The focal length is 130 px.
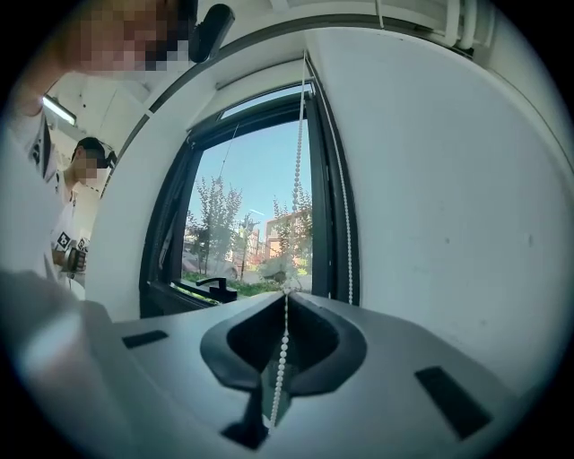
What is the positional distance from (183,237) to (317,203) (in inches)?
24.20

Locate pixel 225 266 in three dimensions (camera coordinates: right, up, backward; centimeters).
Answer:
(-22.0, -13.9, -44.7)

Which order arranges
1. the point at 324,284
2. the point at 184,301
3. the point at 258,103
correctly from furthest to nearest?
1. the point at 258,103
2. the point at 184,301
3. the point at 324,284

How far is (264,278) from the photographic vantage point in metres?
0.40

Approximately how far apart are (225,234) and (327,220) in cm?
37.2

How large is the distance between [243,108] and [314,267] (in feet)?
2.26

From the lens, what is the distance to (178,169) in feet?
1.79

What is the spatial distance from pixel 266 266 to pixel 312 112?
53.2 centimetres

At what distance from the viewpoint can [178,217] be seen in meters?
0.54

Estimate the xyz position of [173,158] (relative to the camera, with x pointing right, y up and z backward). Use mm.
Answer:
(-580, 355, -524)

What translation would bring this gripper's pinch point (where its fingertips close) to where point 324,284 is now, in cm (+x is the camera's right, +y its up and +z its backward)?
(7.6, -5.5, -13.5)

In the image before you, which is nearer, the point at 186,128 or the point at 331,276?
the point at 331,276

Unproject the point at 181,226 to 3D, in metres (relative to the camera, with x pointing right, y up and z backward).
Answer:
(-0.499, 0.006, -0.545)

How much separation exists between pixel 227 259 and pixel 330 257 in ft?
1.18

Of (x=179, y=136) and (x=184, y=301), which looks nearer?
(x=184, y=301)

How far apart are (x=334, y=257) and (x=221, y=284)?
1.252 feet

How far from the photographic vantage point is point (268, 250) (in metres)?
0.41

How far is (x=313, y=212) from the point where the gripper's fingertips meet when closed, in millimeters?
213

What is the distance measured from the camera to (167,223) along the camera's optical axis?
500mm

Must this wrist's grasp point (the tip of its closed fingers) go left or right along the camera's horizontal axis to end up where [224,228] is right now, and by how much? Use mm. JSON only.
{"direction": "left", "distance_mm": 228}

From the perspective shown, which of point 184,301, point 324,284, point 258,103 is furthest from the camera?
point 258,103

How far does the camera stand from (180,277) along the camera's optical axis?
50.7cm

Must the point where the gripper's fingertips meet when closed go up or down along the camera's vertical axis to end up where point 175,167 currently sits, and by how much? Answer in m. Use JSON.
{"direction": "up", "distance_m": 0.357}

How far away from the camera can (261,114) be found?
0.46 m

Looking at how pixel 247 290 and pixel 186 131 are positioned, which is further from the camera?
pixel 186 131

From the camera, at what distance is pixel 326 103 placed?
0.32 metres

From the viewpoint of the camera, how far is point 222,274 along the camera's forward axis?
44.4 cm
